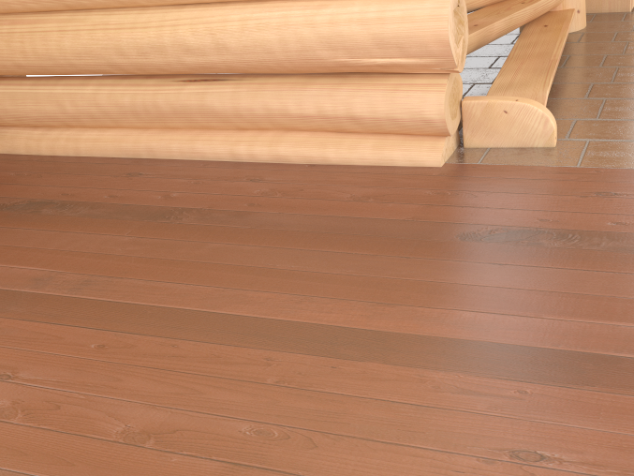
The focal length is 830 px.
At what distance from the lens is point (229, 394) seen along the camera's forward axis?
2708 millimetres

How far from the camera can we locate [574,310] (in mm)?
2909

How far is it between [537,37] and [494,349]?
4.02 metres

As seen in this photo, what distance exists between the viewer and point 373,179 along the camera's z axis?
437 centimetres

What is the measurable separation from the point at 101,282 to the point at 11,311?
0.37 m

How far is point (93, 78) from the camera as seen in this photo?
5.32 meters

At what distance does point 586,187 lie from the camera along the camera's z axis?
3.91 meters

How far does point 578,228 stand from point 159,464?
2047 mm

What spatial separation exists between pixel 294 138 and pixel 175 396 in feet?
7.63

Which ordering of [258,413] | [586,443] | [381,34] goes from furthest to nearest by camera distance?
[381,34]
[258,413]
[586,443]

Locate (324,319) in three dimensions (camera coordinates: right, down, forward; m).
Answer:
(0.03, 0.30, 3.08)

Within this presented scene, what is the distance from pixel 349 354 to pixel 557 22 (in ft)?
15.1

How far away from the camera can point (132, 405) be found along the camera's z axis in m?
2.73

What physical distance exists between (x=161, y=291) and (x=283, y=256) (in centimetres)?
54

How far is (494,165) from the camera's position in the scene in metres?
4.34

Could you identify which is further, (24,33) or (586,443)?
(24,33)

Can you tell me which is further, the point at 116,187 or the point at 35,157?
the point at 35,157

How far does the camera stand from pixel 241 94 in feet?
15.8

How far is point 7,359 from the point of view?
311 cm

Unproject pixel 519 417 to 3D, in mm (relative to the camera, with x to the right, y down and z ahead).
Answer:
(595, 528, 2403)

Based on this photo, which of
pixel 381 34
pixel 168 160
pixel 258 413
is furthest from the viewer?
pixel 168 160

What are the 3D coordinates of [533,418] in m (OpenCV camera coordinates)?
(0.63, 0.53, 2.39)

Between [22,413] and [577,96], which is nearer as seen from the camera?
[22,413]
